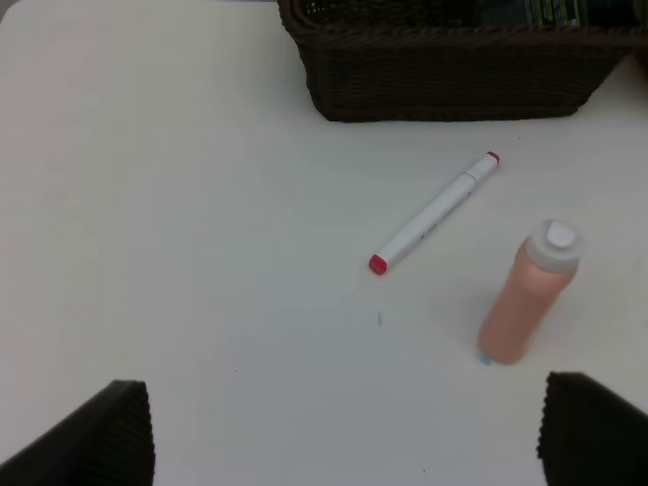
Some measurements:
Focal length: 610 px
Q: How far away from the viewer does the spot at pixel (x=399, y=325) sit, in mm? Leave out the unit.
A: 437
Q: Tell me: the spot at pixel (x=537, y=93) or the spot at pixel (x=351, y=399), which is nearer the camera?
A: spot at pixel (x=351, y=399)
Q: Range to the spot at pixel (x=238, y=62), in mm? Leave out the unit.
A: 601
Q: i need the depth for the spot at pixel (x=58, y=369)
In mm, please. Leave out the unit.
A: 407
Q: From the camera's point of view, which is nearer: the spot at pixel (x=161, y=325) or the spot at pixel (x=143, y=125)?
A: spot at pixel (x=161, y=325)
